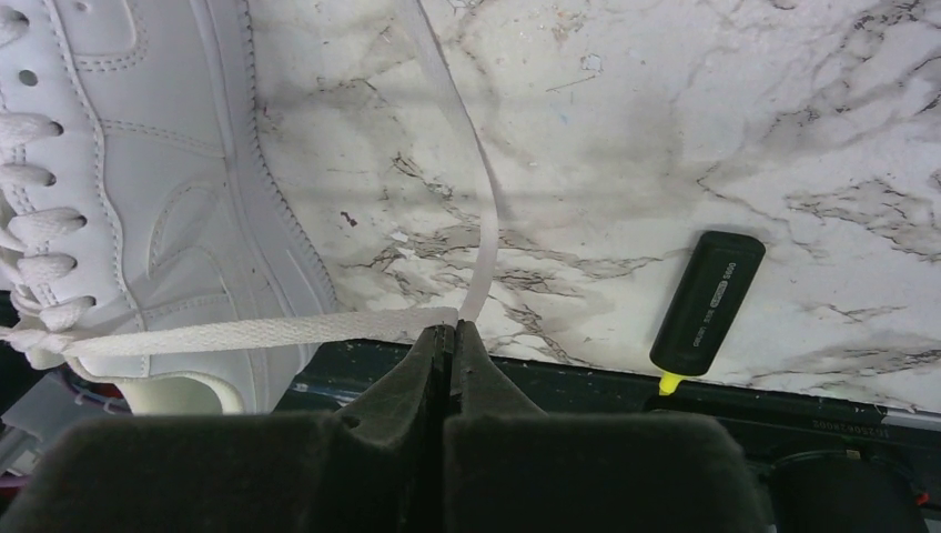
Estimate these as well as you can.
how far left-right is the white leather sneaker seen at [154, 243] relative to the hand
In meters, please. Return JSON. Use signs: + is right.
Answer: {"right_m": -0.098}
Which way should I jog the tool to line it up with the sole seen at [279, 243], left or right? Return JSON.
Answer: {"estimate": "left"}
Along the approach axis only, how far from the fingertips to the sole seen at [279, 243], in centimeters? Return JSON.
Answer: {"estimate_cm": 7.5}
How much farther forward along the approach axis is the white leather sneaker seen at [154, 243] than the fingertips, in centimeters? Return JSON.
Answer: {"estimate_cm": 2.5}
